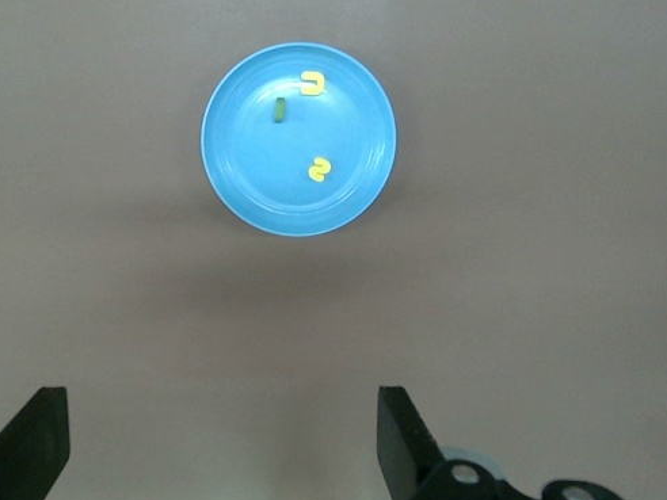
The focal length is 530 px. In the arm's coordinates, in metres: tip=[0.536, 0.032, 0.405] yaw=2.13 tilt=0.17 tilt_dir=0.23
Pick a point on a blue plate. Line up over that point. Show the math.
Blue plate: pixel (247, 174)
Going straight down, the gripper lands at: (268, 163)
Offset right in the image ≈ -0.023 m
Offset up in the image ≈ -0.010 m
Image right, in the arm's axes = (cos(yaw), sin(yaw)) = (cos(2.13), sin(2.13)) = (-0.531, 0.848)
Image up, in the arm's axes = (-sin(yaw), cos(yaw)) = (-0.848, -0.531)
Move = offset right × image right + offset up × image up = -0.023 × (-0.531, 0.848) + (-0.010) × (-0.848, -0.531) = (0.021, -0.014) m
New position = tip + move = (0.536, 0.032) + (0.021, -0.014) = (0.557, 0.018) m
Length of the move = √(0.021² + (-0.014)²) = 0.025 m
Lined up before the move (within 0.02 m)? 0.025 ≥ 0.02, so no
